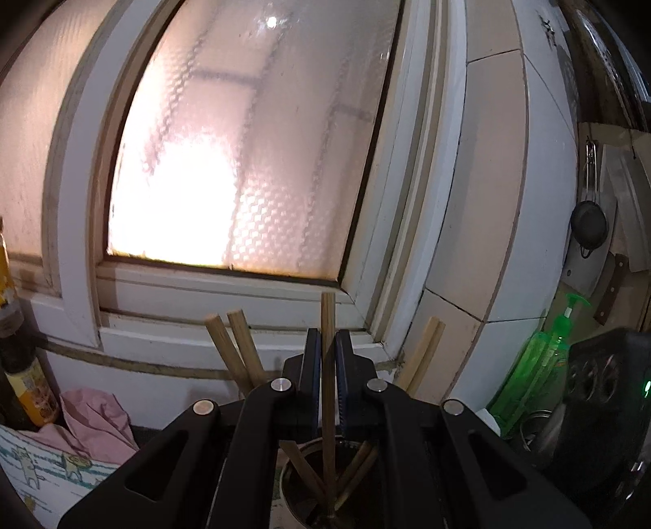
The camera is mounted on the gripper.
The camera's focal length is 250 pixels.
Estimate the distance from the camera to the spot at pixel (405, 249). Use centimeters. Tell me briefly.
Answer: It's roughly 29.4 cm from the lens.
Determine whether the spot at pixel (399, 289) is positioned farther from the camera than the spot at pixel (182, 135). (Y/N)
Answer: Y
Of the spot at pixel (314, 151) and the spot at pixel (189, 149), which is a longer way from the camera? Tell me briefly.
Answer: The spot at pixel (314, 151), I'd say.
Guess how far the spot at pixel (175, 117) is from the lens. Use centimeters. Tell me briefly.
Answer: Somewhere near 20.8 cm.
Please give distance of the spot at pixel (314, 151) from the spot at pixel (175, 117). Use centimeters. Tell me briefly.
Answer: They're about 17.7 cm apart.
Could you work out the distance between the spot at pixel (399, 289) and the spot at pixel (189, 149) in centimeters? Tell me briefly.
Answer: ~30.2 cm
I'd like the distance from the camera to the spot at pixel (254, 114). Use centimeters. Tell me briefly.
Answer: About 24.1 cm from the camera.
